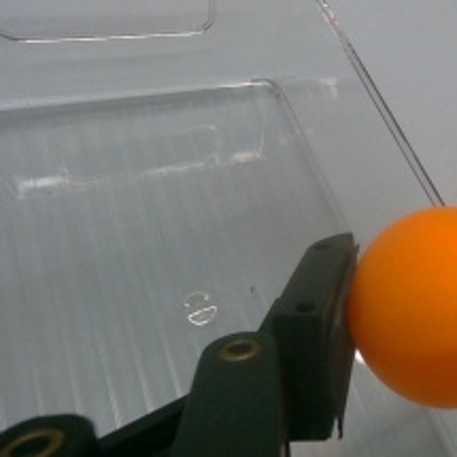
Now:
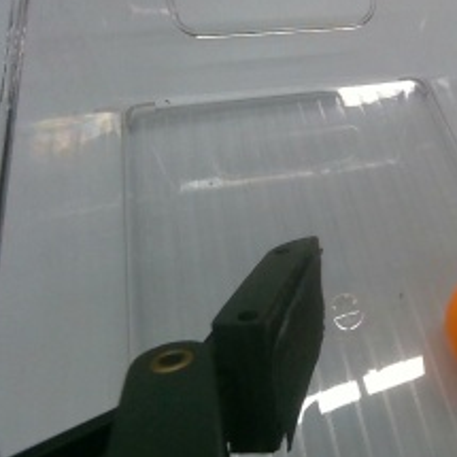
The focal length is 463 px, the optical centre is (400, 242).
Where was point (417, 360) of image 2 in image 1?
hidden
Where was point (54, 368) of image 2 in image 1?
out of view
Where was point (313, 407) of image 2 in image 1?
hidden
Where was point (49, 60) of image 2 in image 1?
out of view
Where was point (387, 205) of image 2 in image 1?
[241, 204]
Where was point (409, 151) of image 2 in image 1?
[262, 152]
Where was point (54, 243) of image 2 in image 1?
out of view
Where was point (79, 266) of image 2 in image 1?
out of view
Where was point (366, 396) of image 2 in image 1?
hidden
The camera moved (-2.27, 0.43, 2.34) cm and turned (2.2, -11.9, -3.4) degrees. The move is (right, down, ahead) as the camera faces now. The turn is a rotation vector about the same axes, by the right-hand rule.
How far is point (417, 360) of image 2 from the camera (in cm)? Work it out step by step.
In image 1: hidden, so can't triangulate
Depth by eye ≈ 17.4 cm
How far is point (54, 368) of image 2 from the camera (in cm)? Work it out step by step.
In image 1: out of view, so can't triangulate
Depth by eye ≈ 15.6 cm
